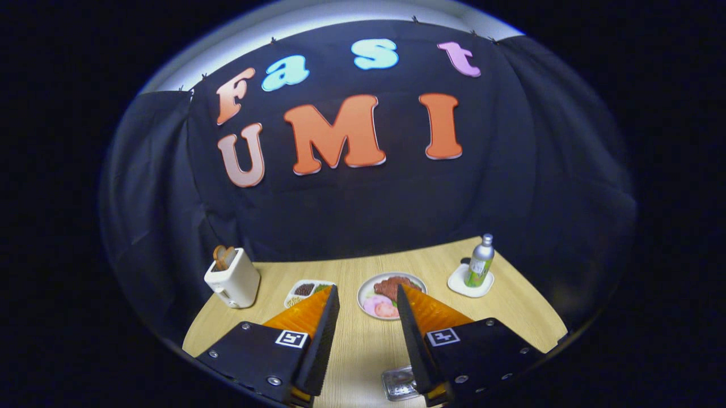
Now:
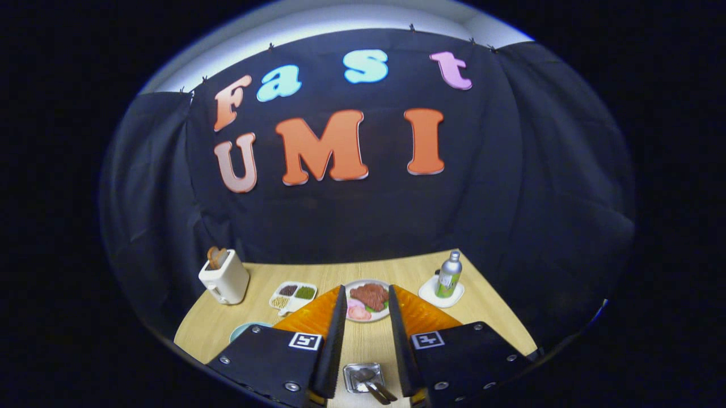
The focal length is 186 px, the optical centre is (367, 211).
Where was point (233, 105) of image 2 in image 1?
[237, 97]
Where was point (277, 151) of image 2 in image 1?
[286, 139]
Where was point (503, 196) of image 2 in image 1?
[520, 182]
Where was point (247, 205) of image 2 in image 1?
[254, 201]
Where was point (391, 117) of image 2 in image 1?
[404, 103]
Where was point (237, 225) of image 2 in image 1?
[244, 222]
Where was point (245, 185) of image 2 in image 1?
[252, 178]
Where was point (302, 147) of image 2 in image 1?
[313, 134]
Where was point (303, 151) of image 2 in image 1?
[315, 138]
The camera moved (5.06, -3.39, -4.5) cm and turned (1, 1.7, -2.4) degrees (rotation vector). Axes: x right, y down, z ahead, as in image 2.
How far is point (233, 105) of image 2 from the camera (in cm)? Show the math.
Match in image 1: (237, 97)
Lens distortion: too large to triangulate
Estimated depth ≈ 56.0 cm
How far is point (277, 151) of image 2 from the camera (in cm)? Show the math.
Match in image 1: (286, 139)
Lens distortion: too large to triangulate
Estimated depth ≈ 66.5 cm
